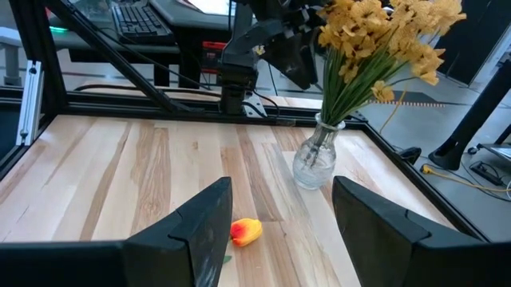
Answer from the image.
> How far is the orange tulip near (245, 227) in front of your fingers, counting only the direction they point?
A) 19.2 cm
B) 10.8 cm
A
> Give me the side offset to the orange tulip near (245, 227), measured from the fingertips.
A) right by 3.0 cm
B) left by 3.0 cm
B
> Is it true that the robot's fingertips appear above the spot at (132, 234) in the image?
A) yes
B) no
A
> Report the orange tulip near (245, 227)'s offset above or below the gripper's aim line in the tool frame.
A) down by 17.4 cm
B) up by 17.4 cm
A
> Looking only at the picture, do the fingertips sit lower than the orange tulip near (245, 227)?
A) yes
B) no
B
